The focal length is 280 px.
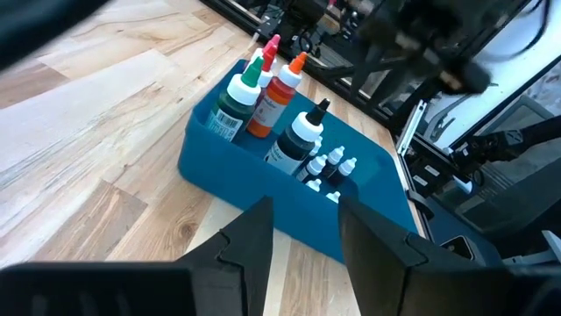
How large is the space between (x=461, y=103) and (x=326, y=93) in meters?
2.475

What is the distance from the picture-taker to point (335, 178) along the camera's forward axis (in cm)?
39.4

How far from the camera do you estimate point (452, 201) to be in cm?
162.8

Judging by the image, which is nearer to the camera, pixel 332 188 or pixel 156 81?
pixel 156 81

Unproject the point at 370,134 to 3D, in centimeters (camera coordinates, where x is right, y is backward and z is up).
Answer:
(20.6, -66.6, 6.1)

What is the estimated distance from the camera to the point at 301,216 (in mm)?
261

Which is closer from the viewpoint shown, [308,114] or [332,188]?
[308,114]

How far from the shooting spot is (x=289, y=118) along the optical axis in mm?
411

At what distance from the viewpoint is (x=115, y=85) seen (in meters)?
0.309

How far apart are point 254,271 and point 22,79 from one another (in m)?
0.302

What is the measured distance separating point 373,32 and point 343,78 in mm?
498

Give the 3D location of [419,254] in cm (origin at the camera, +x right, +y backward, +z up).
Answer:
(3.0, -6.2, -2.1)

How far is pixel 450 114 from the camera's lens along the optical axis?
2629mm

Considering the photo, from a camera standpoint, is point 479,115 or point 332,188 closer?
point 332,188

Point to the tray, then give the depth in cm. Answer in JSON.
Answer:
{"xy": [301, 237], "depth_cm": 28.2}

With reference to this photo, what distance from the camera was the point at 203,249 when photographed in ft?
0.215

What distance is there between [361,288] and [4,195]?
0.225 m

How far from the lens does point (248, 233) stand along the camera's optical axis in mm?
74
